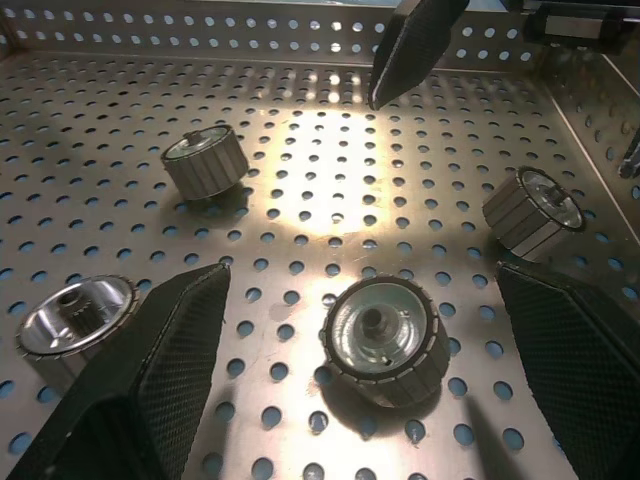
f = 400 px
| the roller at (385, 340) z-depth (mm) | 114 |
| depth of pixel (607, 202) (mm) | 195 |
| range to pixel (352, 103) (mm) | 255 |
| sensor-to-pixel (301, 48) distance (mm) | 295 |
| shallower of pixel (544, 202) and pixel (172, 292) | pixel (172, 292) |
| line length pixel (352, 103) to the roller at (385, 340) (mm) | 185 |
